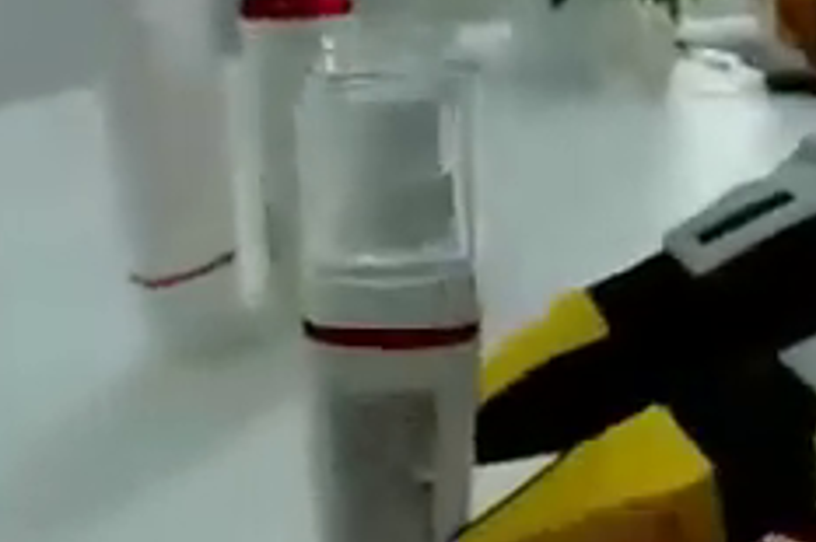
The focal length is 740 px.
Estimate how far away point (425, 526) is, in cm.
13.0
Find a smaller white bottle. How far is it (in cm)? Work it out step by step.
Pixel: (390, 284)
Edge pixels: (310, 361), (478, 358)
Size in the image = √((478 - 310)² + (361 - 358)²) = 168 px
Real size ≈ 2.8 cm
Distance from the camera = focal length · real size / size in the image = 740 · 2.8 / 168 = 12.3 cm
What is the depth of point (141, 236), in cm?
25.7
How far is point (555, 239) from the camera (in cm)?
37.2
